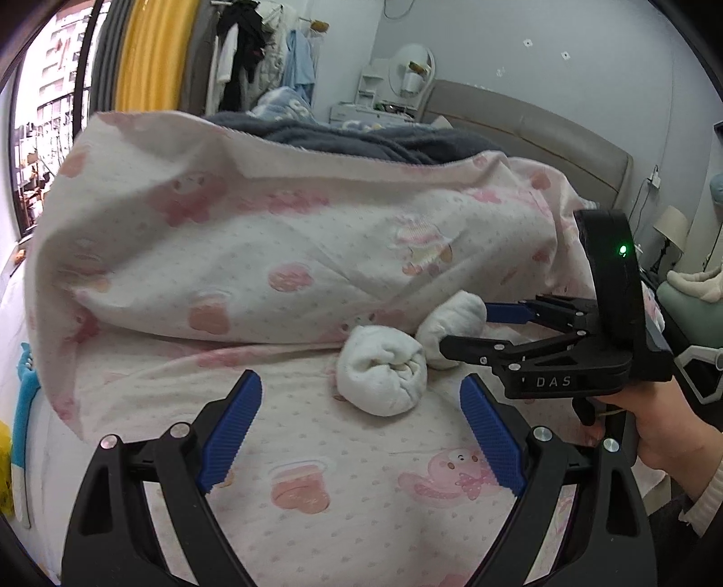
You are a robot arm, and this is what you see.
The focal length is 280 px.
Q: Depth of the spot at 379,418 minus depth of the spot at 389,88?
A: roughly -170.3 cm
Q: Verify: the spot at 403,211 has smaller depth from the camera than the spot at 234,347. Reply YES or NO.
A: NO
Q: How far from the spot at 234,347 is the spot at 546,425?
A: roughly 25.9 cm
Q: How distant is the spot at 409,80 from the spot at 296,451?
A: roughly 230.5 cm
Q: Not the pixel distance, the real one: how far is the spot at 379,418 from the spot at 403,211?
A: roughly 16.5 cm
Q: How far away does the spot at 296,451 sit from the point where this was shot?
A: roughly 14.0 cm
